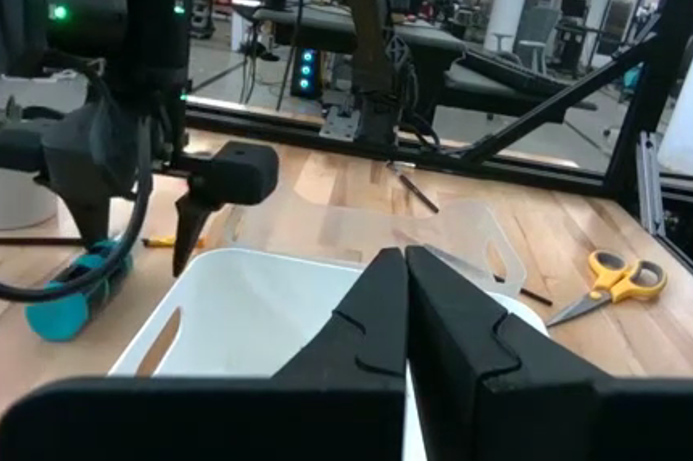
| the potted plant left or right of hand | left |
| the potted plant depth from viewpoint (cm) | 42 |
